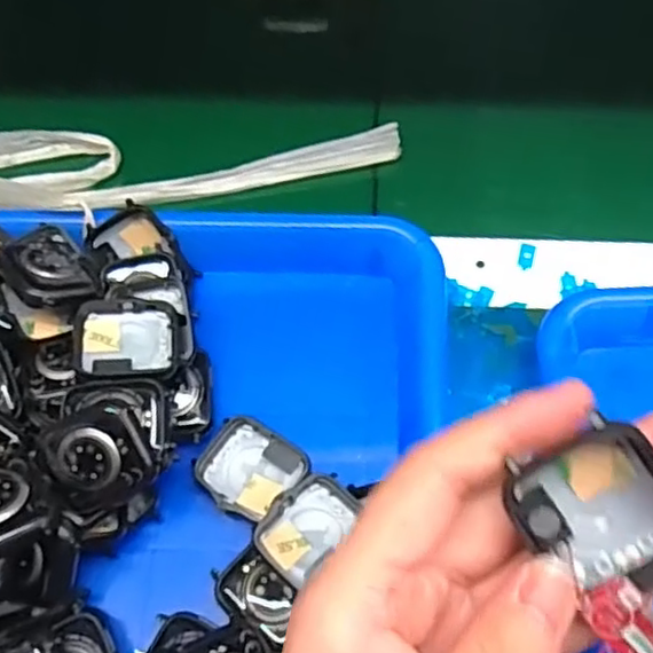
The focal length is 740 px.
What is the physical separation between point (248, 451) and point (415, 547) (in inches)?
6.24

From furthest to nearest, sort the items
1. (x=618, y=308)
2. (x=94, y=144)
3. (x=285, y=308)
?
(x=94, y=144) → (x=285, y=308) → (x=618, y=308)

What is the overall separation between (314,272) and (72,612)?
184 millimetres

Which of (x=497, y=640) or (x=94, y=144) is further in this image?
(x=94, y=144)

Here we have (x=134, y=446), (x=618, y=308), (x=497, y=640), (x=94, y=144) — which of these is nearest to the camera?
(x=497, y=640)

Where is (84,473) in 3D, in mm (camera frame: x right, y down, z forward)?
(-94, 57, 286)

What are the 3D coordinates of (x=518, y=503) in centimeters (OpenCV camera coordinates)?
(4.7, 4.4, 18.1)

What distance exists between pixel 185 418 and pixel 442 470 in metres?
0.172

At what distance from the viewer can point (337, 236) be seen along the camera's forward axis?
1.192 feet

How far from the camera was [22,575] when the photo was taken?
0.283 m

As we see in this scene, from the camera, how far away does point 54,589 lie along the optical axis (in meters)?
0.286

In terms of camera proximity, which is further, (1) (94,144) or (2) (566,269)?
(1) (94,144)

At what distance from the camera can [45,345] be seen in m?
0.325

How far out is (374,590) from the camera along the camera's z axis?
0.564 feet

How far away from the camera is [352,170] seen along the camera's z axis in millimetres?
410

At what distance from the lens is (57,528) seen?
0.281m

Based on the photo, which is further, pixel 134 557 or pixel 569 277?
pixel 569 277

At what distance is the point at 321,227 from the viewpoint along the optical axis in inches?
14.32

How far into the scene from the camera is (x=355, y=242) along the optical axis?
1.191ft

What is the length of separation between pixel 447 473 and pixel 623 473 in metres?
0.044

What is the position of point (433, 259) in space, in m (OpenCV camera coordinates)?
(0.050, -0.031, 0.344)

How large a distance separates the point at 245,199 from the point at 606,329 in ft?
0.655

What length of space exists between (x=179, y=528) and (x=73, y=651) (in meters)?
0.061
